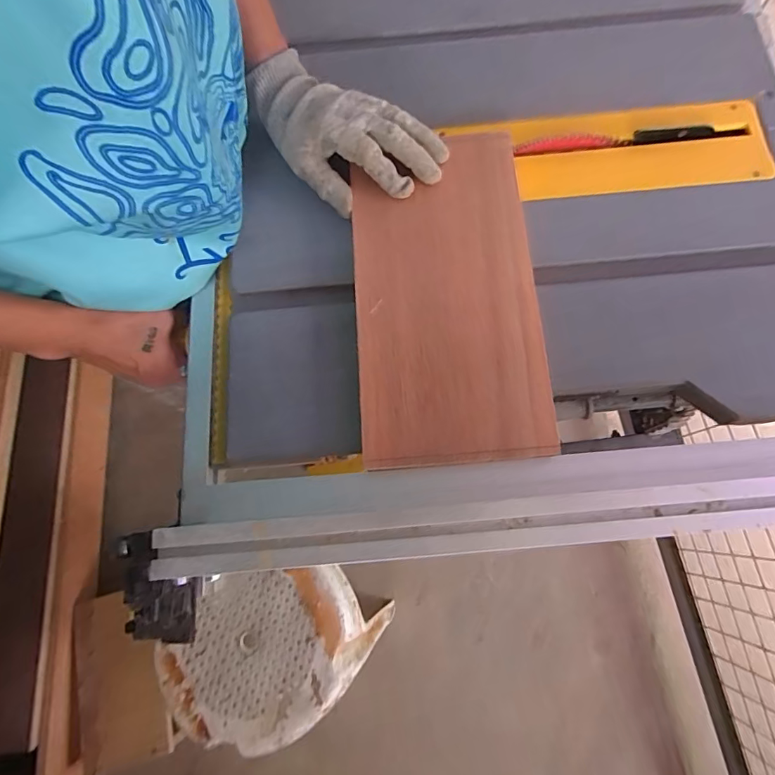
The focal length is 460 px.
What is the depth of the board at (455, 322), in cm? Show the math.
Opposite edges: (450, 136), (478, 462)
Actual span ≈ 28.0 cm
Span in pixels = √((478 - 450)² + (462 - 136)²) = 327 px
Depth = focal length × actual span / span in pixels = 460 × 28.0 / 327 = 39.4 cm
